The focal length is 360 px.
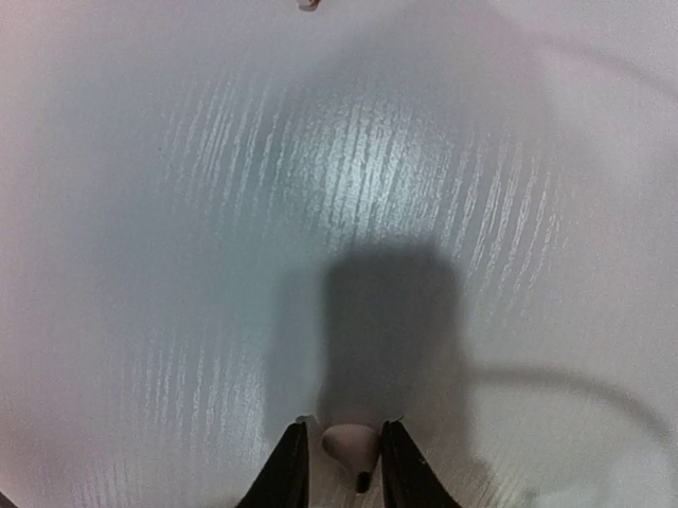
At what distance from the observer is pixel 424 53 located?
94 mm

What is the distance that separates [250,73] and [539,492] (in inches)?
6.53

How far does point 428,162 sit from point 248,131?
0.05 m

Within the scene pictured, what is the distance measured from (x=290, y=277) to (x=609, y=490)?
14.0cm

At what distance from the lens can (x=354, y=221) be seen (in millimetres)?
96

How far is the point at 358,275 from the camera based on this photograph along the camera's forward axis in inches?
3.77

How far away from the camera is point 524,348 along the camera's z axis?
0.09 meters

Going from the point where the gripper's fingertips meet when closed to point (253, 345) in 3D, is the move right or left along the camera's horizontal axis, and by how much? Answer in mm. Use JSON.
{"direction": "left", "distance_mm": 26}

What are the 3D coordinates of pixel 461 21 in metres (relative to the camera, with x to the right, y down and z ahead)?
(0.038, -0.072, 0.092)

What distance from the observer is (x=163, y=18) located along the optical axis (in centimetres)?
10.2

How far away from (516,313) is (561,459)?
0.186 ft

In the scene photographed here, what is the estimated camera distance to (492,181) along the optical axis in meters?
0.09

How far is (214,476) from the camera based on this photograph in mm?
101

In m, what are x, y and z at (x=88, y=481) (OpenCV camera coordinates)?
(-0.108, 0.098, 0.107)

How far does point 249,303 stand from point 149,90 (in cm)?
7.9

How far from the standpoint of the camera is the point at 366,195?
0.10 meters

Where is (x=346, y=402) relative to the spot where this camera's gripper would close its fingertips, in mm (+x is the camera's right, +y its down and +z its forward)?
(1, -10, 3)

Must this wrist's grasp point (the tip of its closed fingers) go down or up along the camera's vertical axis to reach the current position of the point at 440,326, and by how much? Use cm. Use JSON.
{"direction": "up", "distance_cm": 3.3}

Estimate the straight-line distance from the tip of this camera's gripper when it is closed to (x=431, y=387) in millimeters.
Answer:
29

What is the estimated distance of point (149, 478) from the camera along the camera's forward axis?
103 millimetres

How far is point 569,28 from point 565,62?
16 millimetres

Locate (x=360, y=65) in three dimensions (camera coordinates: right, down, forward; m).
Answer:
(0.006, -0.055, 0.096)
